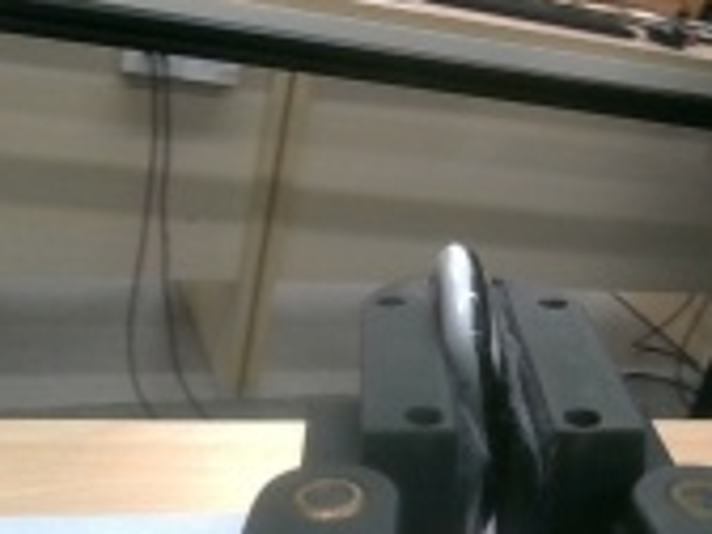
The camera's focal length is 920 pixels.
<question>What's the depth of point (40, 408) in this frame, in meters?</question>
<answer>1.43 meters</answer>
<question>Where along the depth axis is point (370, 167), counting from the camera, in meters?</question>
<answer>1.48 meters</answer>
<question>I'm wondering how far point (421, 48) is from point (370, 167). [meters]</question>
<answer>0.44 meters</answer>
